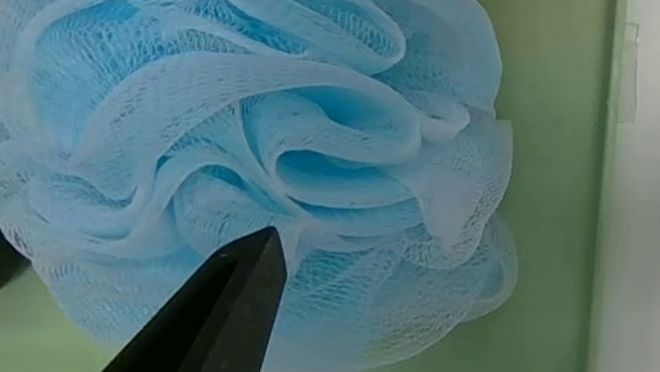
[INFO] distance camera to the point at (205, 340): 103mm
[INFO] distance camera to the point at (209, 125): 167mm
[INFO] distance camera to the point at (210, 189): 171mm
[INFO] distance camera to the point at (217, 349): 104mm
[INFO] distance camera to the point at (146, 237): 175mm
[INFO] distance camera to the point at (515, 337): 239mm
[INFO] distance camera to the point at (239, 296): 112mm
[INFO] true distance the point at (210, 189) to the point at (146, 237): 17mm
